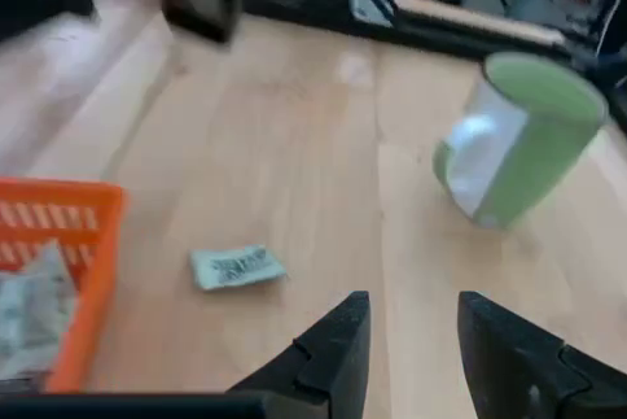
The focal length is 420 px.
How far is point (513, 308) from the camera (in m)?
0.282
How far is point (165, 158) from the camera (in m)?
0.303
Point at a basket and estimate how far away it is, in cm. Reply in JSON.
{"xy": [16, 213], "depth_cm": 19.9}
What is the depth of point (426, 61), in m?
0.503
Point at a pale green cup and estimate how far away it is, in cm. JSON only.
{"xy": [512, 148], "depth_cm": 26.6}
